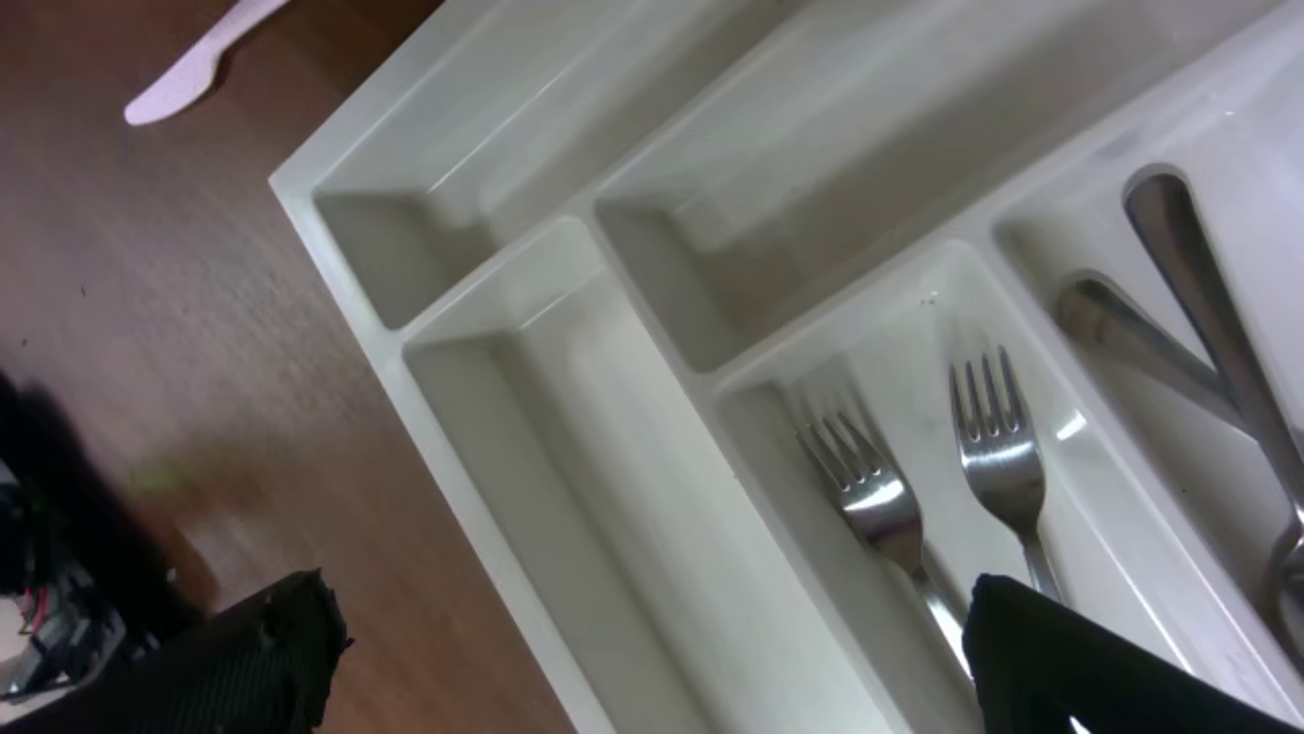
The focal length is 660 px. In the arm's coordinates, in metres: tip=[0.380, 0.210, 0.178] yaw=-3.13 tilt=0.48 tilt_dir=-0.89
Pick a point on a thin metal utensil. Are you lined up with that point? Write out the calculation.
Thin metal utensil: pixel (1156, 202)
Where the gripper would land: (784, 427)
Offset right in the picture ≈ 0.123 m
Offset up in the picture ≈ 0.083 m
Picture right, in the arm's axes = (cos(yaw), sin(yaw)) = (cos(-3.13), sin(-3.13)) = (-1.000, -0.012)
Picture up, in the arm's axes = (-sin(yaw), cos(yaw)) = (0.012, -1.000)
Move = offset right · picture right + offset up · picture up = 0.123 · (-1.000, -0.012) + 0.083 · (0.012, -1.000) = (-0.122, -0.084) m
New position = tip + move = (0.380, 0.210) + (-0.122, -0.084) = (0.258, 0.126) m
Length of the move = √((-0.122)² + (-0.084)²) = 0.148 m
Lined up (within 0.02 m)? 0.148 ≥ 0.02, so no
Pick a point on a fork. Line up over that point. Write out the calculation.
Fork: pixel (993, 431)
Where the gripper would land: (784, 427)
Offset right in the picture ≈ 0.076 m
Offset up in the picture ≈ 0.002 m
Picture right, in the arm's axes = (cos(yaw), sin(yaw)) = (cos(-3.13), sin(-3.13)) = (-1.000, -0.012)
Picture up, in the arm's axes = (-sin(yaw), cos(yaw)) = (0.012, -1.000)
Move = offset right · picture right + offset up · picture up = 0.076 · (-1.000, -0.012) + 0.002 · (0.012, -1.000) = (-0.076, -0.003) m
New position = tip + move = (0.380, 0.210) + (-0.076, -0.003) = (0.304, 0.207) m
Length of the move = √((-0.076)² + (-0.003)²) = 0.076 m
Lined up to begin with (within 0.02 m)? 0.076 ≥ 0.02, so no
